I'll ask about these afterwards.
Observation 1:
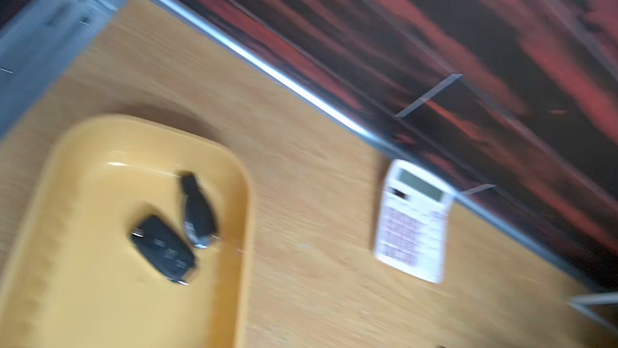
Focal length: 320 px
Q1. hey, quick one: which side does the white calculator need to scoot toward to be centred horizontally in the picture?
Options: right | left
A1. left

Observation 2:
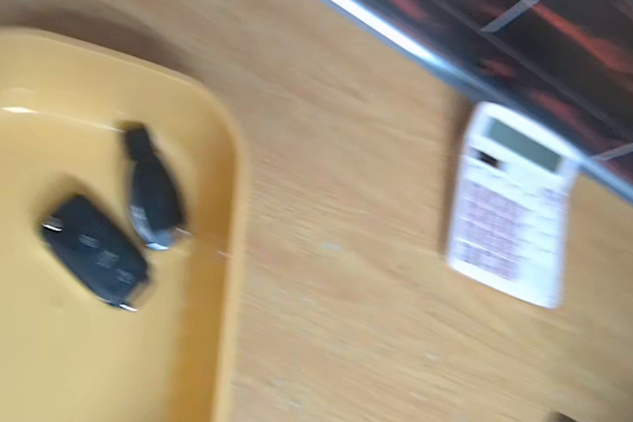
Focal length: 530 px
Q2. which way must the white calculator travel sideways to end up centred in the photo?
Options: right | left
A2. left

